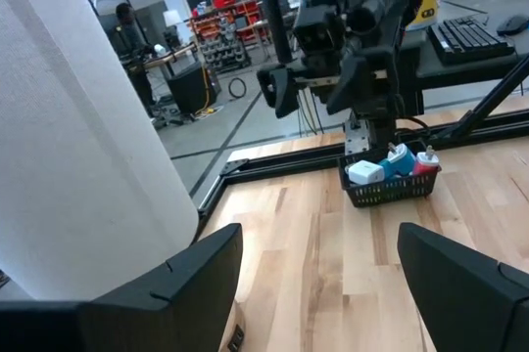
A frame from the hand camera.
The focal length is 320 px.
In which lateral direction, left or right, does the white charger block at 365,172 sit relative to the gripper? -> right
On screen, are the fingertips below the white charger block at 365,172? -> yes
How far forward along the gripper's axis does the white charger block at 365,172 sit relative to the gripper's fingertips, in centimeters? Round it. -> ~38 cm
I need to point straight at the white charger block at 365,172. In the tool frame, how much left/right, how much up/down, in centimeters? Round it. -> right 10 cm; down 11 cm
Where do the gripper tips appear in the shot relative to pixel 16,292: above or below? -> above
